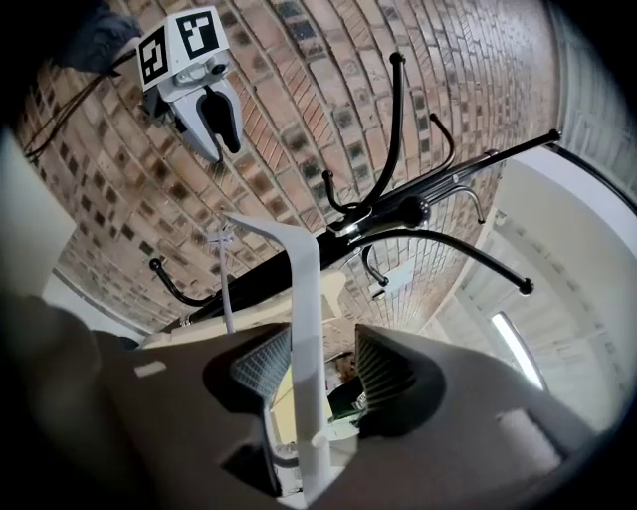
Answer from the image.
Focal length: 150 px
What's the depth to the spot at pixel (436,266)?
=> 0.931 meters
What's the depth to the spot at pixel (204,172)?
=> 0.266 meters
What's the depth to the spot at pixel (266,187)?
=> 0.336 meters
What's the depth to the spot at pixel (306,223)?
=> 0.434 meters
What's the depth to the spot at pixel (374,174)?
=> 0.388 meters
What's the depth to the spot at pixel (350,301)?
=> 0.845 meters
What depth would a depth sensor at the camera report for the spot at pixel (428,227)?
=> 0.609 meters
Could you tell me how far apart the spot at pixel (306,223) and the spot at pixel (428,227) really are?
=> 0.571 meters
